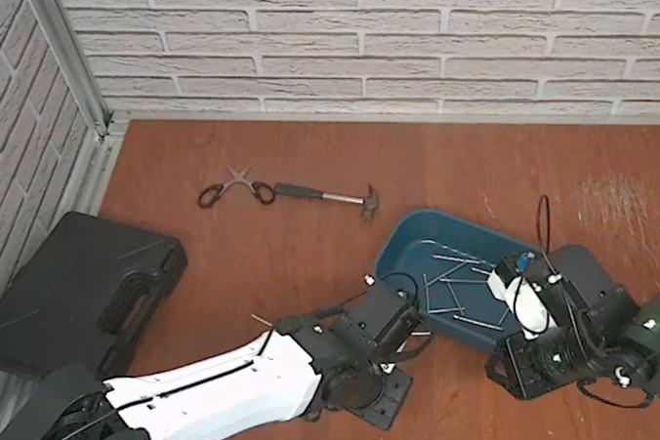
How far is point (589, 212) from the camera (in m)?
1.103
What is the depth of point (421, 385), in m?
0.929
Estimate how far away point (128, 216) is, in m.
1.099
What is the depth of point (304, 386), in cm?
58.8
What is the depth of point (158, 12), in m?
1.109
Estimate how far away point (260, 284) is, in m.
1.028
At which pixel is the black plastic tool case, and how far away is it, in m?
(88, 273), 0.965 m
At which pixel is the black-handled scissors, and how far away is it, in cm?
(210, 196), 112.0 cm
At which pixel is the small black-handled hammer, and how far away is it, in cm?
(369, 203), 110.3 cm
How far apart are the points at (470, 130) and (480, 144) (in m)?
0.038
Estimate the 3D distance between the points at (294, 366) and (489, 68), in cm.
73.4
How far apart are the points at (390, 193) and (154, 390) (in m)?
0.668
